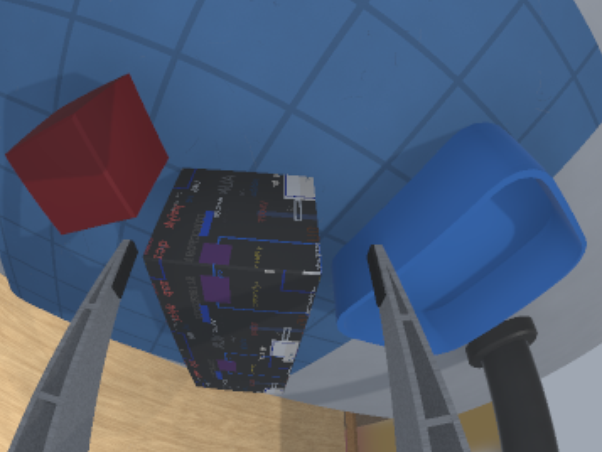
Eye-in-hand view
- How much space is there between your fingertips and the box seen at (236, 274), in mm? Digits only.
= 10
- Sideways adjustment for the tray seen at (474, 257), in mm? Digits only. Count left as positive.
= -144
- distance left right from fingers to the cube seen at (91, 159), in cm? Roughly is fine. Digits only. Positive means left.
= +5
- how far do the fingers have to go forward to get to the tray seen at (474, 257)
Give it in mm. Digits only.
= 49
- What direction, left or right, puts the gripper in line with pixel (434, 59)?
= right
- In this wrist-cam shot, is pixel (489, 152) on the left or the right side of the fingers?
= right
